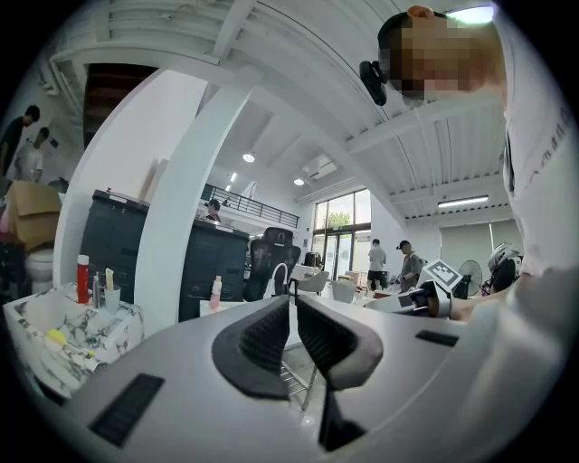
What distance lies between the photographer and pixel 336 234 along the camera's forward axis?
233.48 inches

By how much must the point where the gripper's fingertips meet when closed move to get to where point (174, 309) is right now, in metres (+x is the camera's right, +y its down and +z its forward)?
(-0.564, 0.336, 0.378)

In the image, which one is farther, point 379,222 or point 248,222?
point 248,222

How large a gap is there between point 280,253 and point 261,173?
564.8 cm

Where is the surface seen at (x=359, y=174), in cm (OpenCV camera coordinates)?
(113.6, -89.6, 196.3)

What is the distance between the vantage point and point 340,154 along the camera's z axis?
1.658 meters

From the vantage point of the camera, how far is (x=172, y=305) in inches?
19.02

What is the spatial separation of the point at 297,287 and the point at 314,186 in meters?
5.911

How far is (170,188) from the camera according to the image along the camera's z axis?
52.1cm

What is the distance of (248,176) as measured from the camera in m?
5.734

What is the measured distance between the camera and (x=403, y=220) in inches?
132.75

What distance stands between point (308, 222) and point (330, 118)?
5703 mm

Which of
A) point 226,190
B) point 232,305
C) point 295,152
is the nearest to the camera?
point 232,305

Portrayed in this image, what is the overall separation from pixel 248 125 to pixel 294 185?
12.589 ft

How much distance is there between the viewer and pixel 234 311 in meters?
0.075

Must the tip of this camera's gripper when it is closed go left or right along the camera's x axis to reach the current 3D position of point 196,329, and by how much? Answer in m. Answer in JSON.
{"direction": "left", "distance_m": 0.055}

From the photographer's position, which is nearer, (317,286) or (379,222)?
(317,286)

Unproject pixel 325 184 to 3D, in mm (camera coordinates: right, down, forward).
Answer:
(1673, -2109, 6001)

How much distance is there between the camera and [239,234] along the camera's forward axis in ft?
3.207

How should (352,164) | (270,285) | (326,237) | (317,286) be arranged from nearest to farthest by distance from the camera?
(270,285) → (317,286) → (352,164) → (326,237)

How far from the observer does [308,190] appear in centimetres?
701.0

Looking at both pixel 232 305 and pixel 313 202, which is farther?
pixel 313 202

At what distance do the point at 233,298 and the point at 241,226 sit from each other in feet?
16.470

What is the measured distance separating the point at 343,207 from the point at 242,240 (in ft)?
18.738

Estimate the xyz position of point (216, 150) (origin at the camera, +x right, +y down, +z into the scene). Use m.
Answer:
(-0.438, -0.481, 0.704)

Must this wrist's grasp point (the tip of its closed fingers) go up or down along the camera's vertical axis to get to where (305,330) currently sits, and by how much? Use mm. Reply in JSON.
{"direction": "down", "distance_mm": 25}

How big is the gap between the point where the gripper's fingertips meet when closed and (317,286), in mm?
1590
